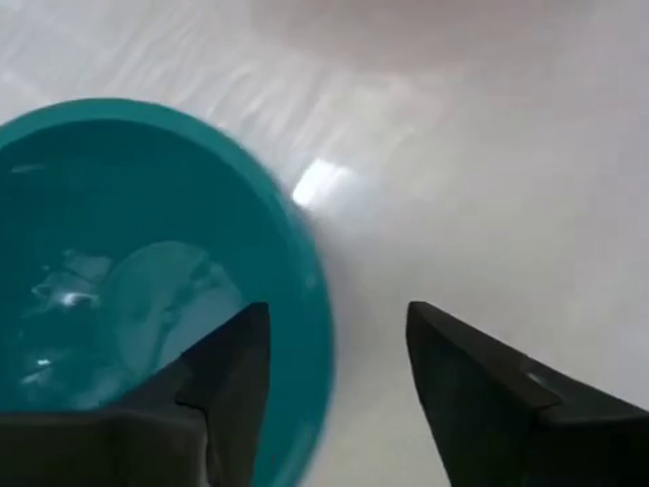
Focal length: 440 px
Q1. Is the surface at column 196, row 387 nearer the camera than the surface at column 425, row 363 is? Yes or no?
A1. yes

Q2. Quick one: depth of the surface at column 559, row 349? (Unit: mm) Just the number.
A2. 173

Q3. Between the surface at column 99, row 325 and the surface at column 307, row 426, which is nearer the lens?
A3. surface at column 307, row 426

